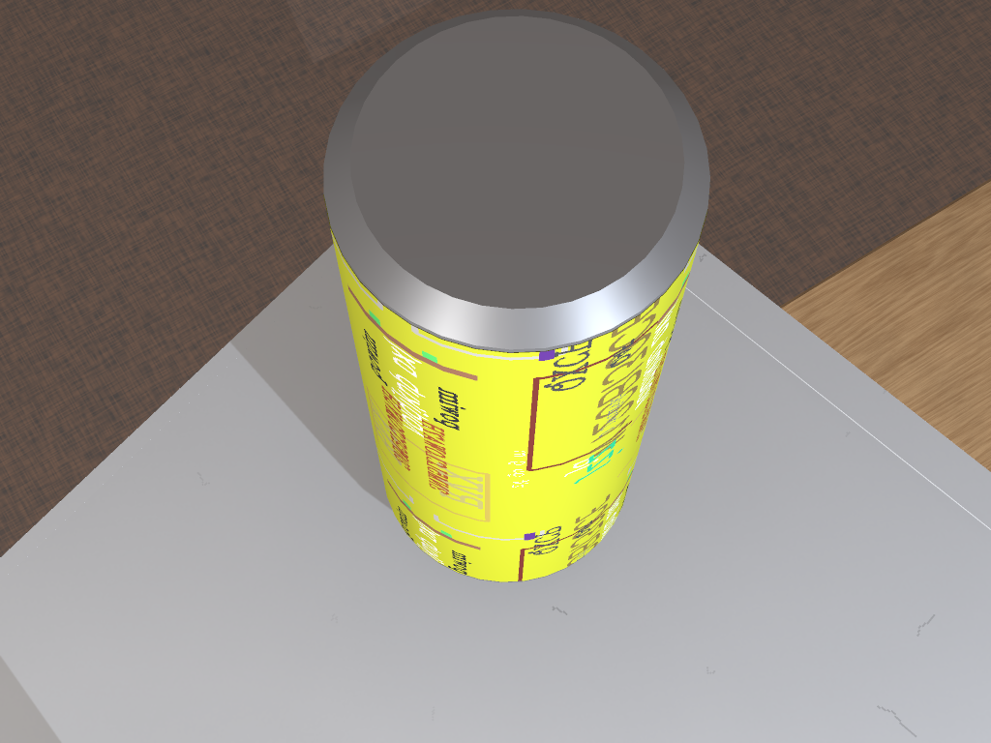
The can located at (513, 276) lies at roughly twenty centimetres from the camera.
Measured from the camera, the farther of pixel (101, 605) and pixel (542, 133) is pixel (101, 605).
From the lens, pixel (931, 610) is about thirty-two centimetres away.
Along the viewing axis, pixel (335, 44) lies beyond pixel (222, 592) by one hundred thirty-nine centimetres.
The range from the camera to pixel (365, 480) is thirty-three centimetres.
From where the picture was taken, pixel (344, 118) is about twenty-one centimetres away.
